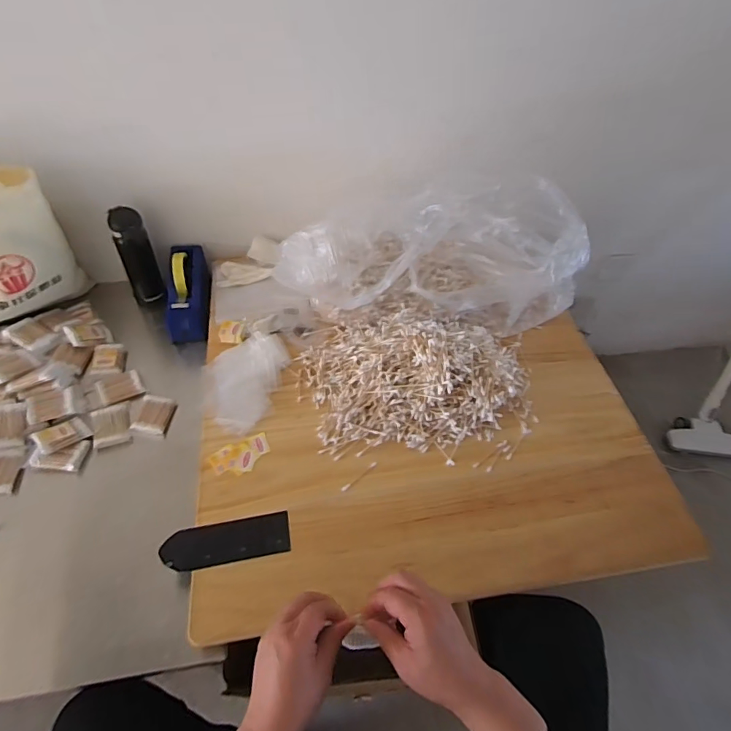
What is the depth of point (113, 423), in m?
0.812
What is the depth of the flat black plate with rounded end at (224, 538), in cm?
65.6
